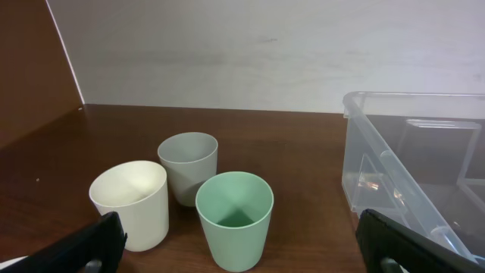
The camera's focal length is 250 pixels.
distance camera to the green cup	0.287 m
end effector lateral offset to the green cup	0.009 m left
